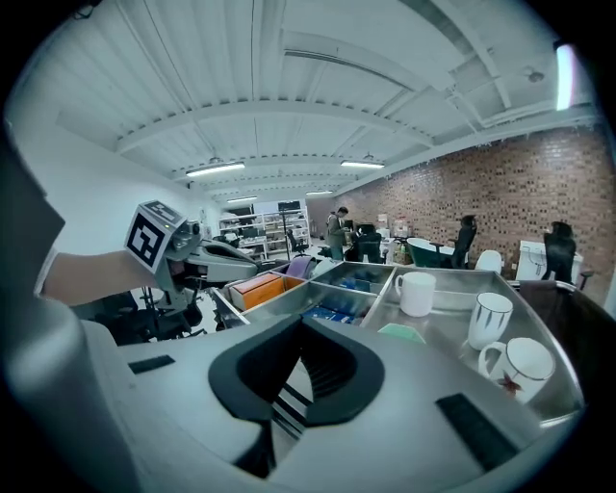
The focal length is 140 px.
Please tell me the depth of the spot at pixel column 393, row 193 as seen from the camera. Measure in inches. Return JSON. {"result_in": 139}
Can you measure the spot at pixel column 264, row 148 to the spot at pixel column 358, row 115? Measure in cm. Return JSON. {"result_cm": 187}
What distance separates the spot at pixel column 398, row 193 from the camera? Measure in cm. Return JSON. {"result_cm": 337}
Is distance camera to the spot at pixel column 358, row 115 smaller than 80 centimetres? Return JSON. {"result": false}
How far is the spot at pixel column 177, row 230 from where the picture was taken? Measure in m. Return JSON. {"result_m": 0.17}
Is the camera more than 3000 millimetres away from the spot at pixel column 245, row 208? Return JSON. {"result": true}
